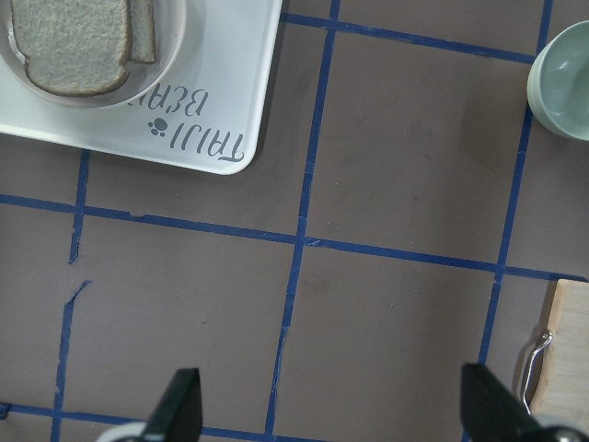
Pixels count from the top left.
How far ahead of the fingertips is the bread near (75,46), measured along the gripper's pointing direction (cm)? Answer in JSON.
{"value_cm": 28.2}
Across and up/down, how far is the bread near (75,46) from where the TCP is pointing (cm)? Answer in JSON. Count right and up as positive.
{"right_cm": -23.3, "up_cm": 20.7}
